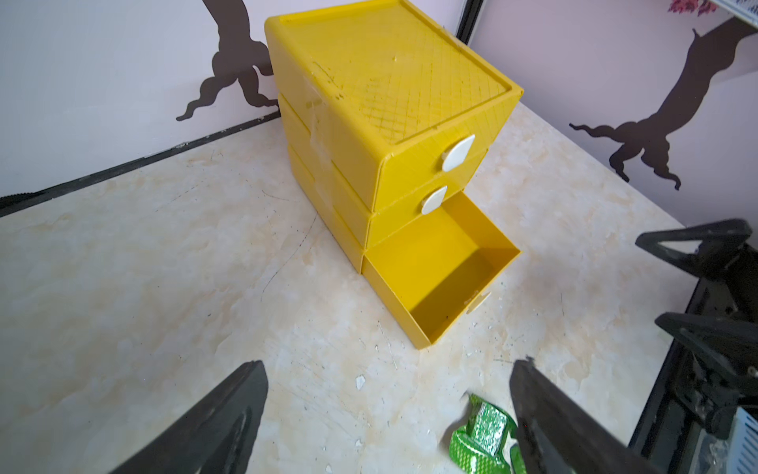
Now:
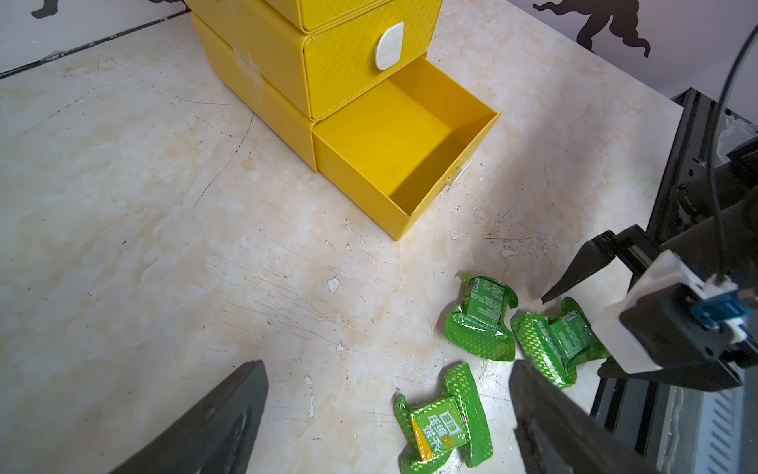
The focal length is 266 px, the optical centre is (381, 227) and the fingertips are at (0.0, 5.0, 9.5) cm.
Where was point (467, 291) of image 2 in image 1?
[473, 412]
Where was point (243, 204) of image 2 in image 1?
[299, 294]
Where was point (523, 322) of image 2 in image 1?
[520, 454]
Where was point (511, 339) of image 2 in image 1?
[507, 470]
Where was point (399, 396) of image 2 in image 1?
out of view
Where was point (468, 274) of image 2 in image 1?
[477, 395]
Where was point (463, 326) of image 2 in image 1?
[466, 446]
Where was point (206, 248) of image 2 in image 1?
[266, 330]
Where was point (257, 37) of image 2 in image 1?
[337, 191]
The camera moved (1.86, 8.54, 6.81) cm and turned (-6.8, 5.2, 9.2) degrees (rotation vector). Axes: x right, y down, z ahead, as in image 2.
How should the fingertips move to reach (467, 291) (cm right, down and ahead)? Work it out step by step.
Match in image 1: (473, 412)
Lens distortion: small, but non-square pixels can throw off triangulation
Estimated depth ≈ 27.5 cm
Right of the camera ≈ 8.9 cm
Down from the camera ≈ 6.2 cm
Offset = (right, down, depth) − fingertips = (8.9, 6.2, 27.5) − (0.0, 5.0, 9.5) = (8.9, 1.2, 18.0) cm
Would closing now pinch that exact spot? no
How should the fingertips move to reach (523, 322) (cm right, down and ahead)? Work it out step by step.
Match in image 1: (520, 454)
Lens distortion: small, but non-square pixels can throw off triangulation
Estimated depth ≈ 27.0 cm
Right of the camera ≈ 14.4 cm
Down from the camera ≈ 9.0 cm
Offset = (right, down, depth) − fingertips = (14.4, 9.0, 27.0) − (0.0, 5.0, 9.5) = (14.4, 4.0, 17.5) cm
Would closing now pinch that exact spot? no
